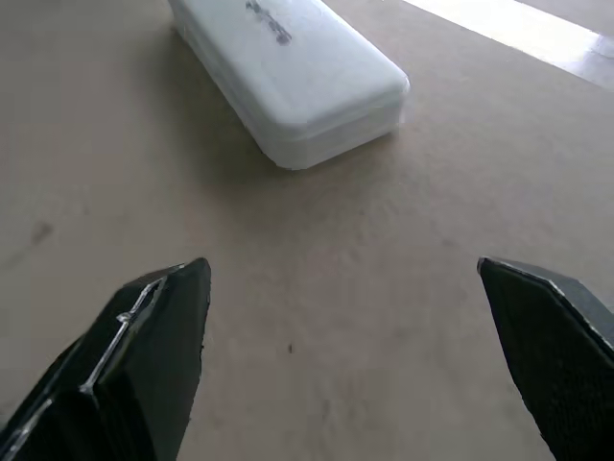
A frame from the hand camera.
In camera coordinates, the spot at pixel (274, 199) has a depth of 19.0 cm.
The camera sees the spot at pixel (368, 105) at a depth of 19.2 cm.
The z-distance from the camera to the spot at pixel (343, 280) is 16.6 cm.
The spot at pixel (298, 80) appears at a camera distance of 18.8 cm.
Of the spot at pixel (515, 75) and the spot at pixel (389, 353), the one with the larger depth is the spot at pixel (515, 75).
